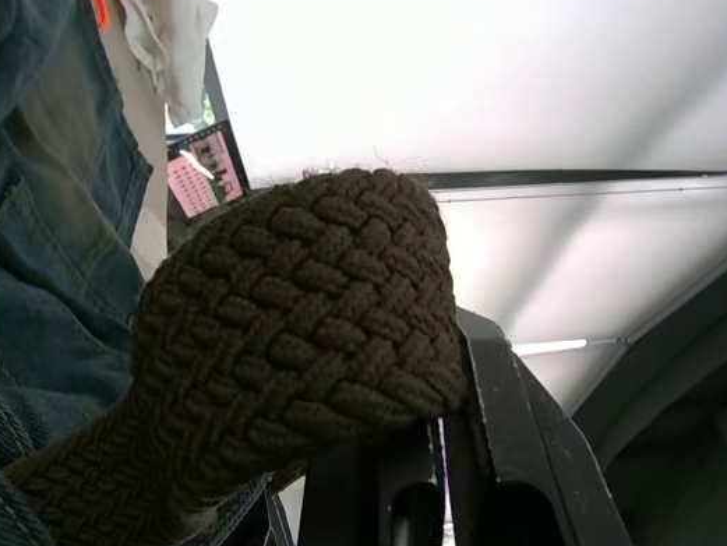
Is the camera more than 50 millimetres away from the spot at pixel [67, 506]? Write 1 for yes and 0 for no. 1
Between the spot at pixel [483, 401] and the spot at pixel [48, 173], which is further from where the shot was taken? the spot at pixel [48, 173]
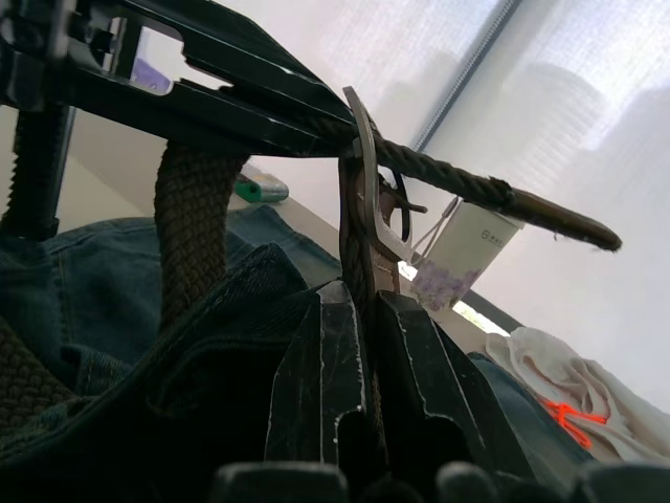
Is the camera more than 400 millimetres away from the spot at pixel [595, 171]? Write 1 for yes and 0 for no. 1
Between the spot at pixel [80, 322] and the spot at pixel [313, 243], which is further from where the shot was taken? the spot at pixel [313, 243]
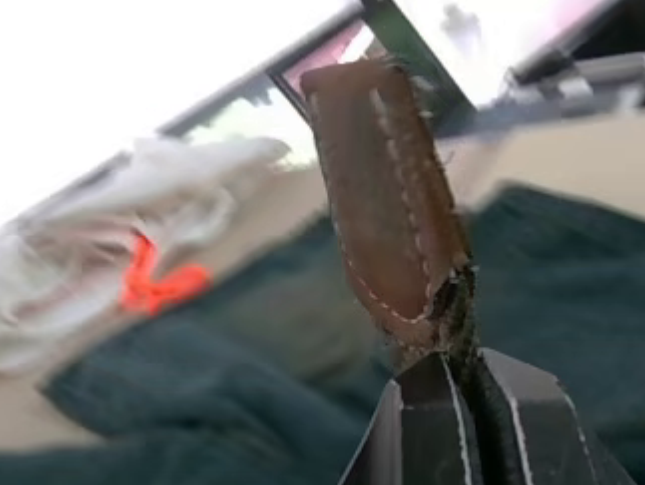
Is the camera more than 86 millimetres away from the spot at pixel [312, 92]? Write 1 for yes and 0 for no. 1
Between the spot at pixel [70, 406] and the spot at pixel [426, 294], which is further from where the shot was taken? the spot at pixel [70, 406]
